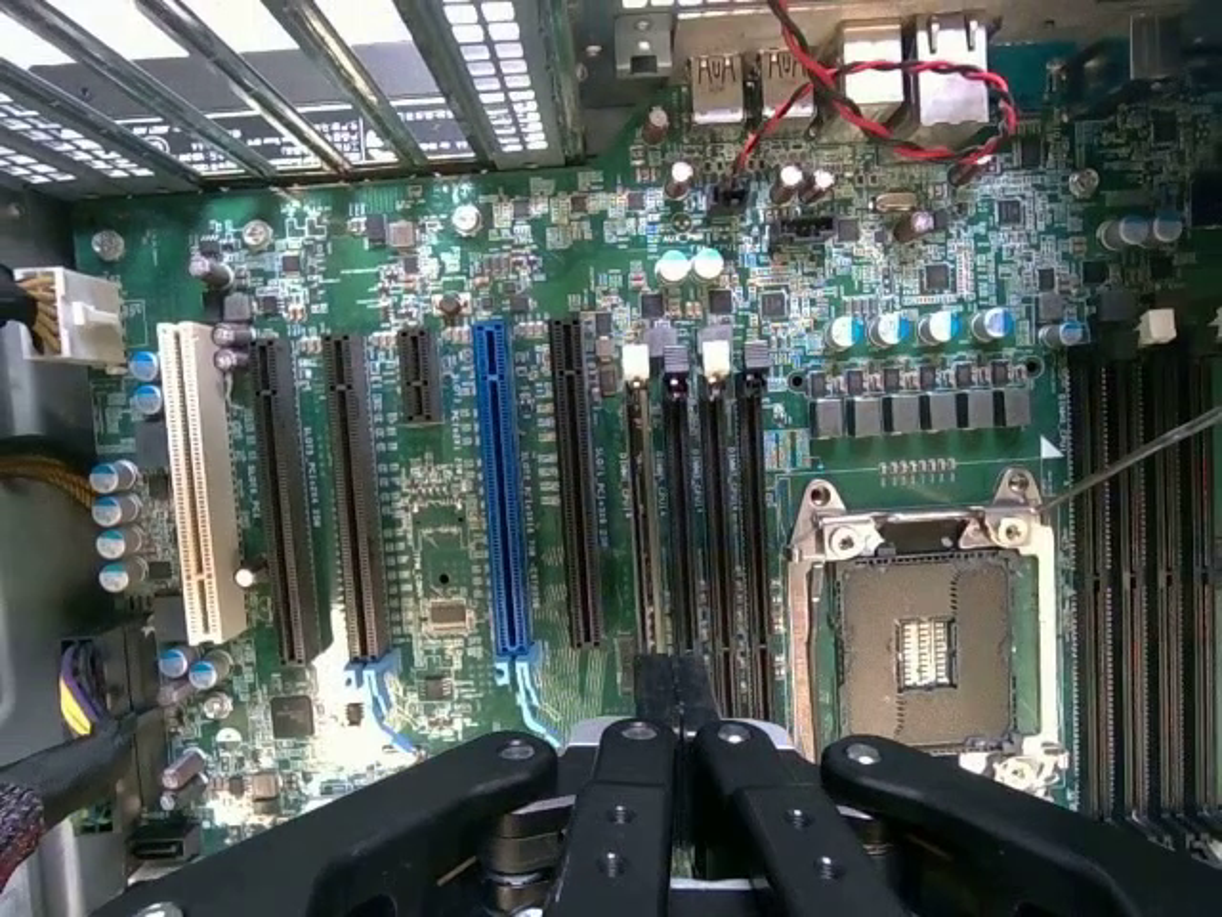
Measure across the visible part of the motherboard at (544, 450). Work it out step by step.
True size: about 29.1 cm
Edge pixels: (134, 465), (1162, 429)
Size in pixels = sqrt((1162 - 134)^2 + (465 - 429)^2) = 1029 px
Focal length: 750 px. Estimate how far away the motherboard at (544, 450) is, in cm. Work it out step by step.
Depth = focal length * true size / size in pixels = 750 * 29.1 / 1029 = 21.2 cm
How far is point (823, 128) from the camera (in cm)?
19.8
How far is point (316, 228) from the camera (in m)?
0.209
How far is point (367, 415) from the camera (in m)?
0.211
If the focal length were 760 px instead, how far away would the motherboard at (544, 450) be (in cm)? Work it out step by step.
Depth = focal length * true size / size in pixels = 760 * 29.1 / 1029 = 21.5 cm
